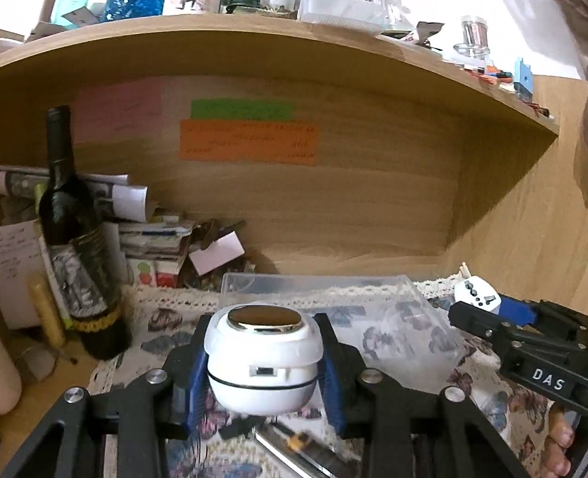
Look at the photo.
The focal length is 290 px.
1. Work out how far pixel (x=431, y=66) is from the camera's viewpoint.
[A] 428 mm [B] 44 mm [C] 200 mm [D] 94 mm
[C]
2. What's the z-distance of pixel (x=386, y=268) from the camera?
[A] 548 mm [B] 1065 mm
[A]
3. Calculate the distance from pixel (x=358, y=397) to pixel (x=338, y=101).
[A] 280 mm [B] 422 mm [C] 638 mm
[B]
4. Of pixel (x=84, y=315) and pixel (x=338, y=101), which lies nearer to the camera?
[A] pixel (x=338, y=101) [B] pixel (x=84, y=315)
[B]
